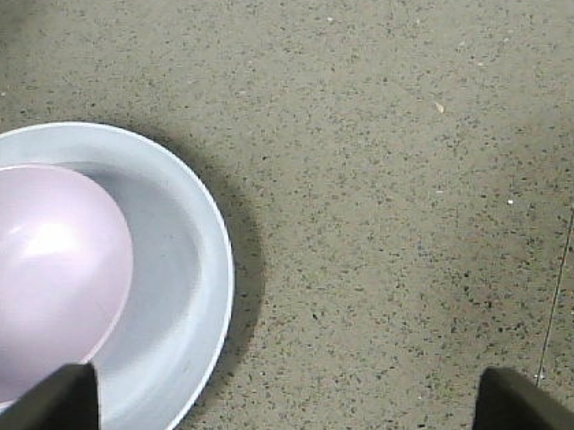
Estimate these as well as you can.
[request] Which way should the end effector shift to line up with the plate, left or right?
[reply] left
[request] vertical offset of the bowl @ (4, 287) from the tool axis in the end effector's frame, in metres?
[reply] 0.094 m down
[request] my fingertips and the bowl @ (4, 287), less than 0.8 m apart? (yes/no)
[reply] yes
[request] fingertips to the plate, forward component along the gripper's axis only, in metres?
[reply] 0.224 m
